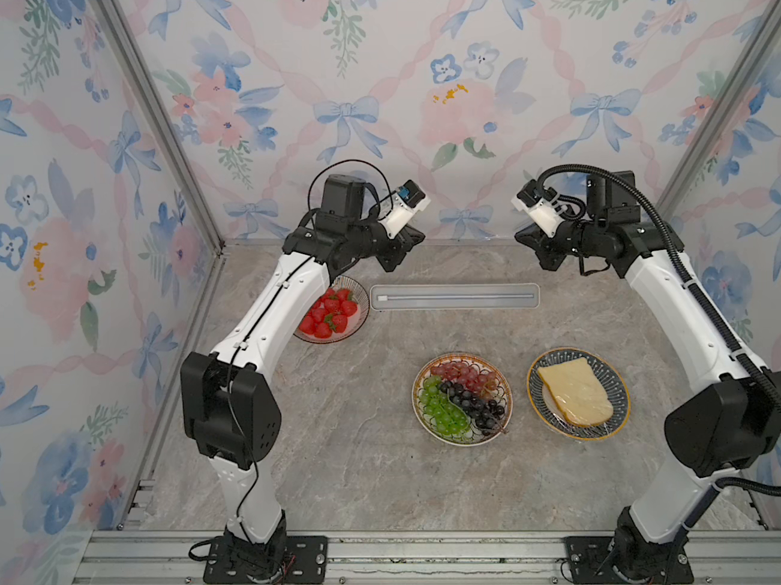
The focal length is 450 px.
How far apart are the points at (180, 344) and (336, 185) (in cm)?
68.9
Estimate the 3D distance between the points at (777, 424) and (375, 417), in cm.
65.0
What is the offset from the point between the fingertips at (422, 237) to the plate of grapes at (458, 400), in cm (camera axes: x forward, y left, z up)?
7.1, -7.5, -31.7
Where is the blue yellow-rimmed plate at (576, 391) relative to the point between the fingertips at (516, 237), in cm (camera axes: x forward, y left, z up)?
8.4, -14.3, -30.6
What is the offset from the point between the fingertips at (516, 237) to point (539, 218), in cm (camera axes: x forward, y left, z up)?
-10.8, -1.0, 1.8
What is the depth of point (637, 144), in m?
1.041
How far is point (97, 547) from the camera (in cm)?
77.7
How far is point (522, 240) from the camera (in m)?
0.821
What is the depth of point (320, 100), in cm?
96.2
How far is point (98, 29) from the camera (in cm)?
80.0
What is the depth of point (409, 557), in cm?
77.4
